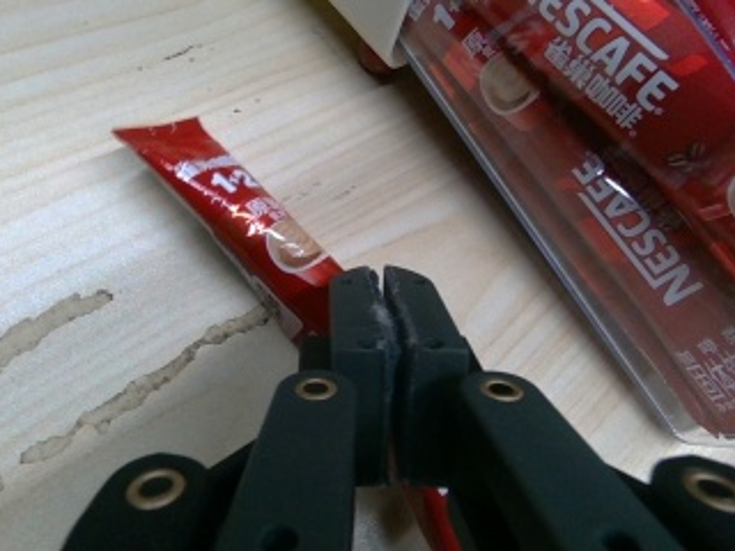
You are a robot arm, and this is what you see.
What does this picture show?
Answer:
A black gripper is over a red coffee stick on a worn, light wood-grain surface, with a clear container of red Nescafe packets at the upper right.
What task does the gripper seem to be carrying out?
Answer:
It seems to be handling a red coffee stick lying on the table, near a container of similar packets.
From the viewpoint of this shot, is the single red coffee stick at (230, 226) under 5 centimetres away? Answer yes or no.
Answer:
no
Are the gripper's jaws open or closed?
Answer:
Closed or nearly closed
